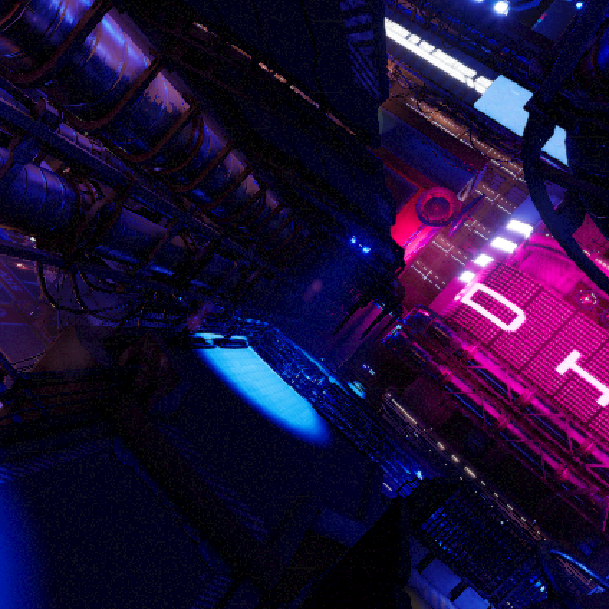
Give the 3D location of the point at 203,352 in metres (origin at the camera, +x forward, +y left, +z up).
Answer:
(13.29, 3.03, -1.41)

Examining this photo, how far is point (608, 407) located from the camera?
118ft

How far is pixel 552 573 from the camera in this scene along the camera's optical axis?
13.7 feet

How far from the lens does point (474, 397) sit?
119 ft

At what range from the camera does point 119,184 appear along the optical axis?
9.12 m

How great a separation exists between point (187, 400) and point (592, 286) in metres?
38.2

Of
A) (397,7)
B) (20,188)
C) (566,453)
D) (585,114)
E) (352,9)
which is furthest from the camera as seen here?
(397,7)

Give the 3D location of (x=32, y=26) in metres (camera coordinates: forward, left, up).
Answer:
(5.90, 3.71, 3.78)

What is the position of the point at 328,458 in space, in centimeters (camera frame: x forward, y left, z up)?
(1360, -63, -451)

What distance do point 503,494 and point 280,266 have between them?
28480 mm

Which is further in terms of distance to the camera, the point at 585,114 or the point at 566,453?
the point at 566,453

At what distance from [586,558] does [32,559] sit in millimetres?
43144

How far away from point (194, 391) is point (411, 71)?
4828 centimetres

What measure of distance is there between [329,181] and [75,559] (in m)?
8.20

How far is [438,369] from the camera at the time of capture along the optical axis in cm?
3688

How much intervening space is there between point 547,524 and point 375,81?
42.4 metres

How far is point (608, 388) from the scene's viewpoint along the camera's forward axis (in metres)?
36.0

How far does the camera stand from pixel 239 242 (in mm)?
17956

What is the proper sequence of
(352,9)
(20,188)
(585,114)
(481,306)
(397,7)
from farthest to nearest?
1. (397,7)
2. (481,306)
3. (20,188)
4. (585,114)
5. (352,9)

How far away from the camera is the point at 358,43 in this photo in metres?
3.78

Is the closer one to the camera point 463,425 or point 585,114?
point 585,114

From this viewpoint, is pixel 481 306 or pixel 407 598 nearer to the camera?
pixel 407 598

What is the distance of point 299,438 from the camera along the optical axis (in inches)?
520
